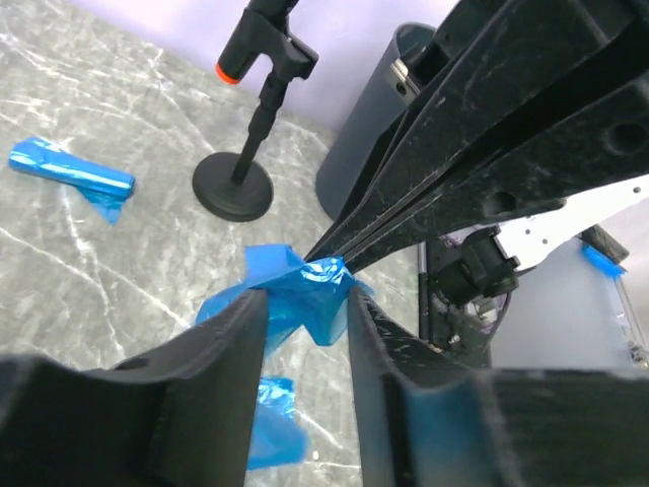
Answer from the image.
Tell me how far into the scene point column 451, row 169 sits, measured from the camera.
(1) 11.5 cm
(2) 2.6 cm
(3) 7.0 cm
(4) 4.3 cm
(1) 11.5 cm
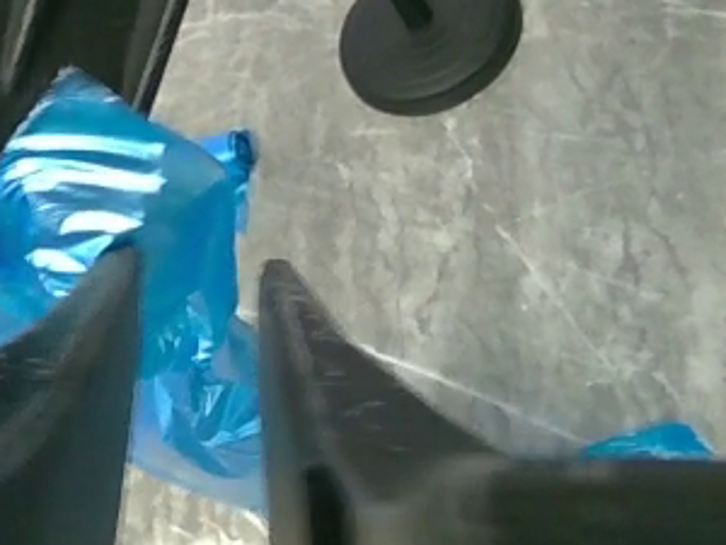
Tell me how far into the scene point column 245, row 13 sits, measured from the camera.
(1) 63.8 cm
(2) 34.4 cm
(1) 63.8 cm
